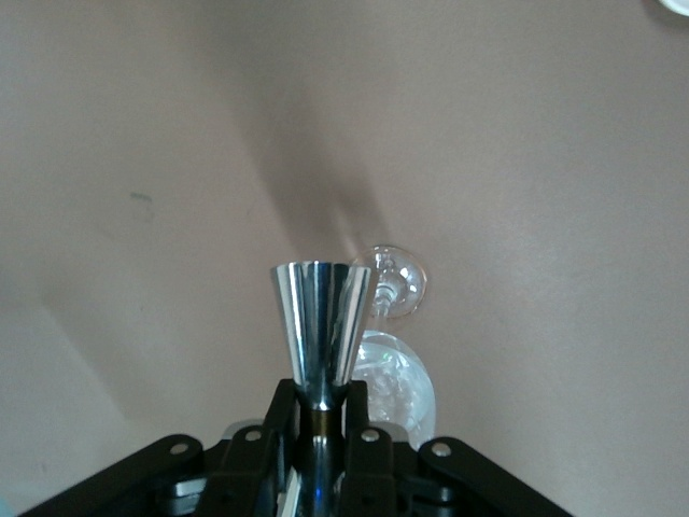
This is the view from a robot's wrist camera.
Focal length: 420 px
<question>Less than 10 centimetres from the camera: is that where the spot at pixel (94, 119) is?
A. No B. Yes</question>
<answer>A</answer>
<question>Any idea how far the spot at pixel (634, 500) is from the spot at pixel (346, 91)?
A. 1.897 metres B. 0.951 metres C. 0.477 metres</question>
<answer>C</answer>
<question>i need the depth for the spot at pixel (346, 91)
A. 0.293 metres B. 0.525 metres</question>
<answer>A</answer>
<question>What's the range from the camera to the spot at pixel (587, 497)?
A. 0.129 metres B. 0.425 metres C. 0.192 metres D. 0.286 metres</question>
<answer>B</answer>
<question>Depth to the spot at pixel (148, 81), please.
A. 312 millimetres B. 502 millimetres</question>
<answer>A</answer>
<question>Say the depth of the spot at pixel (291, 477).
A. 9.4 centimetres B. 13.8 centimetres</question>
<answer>B</answer>
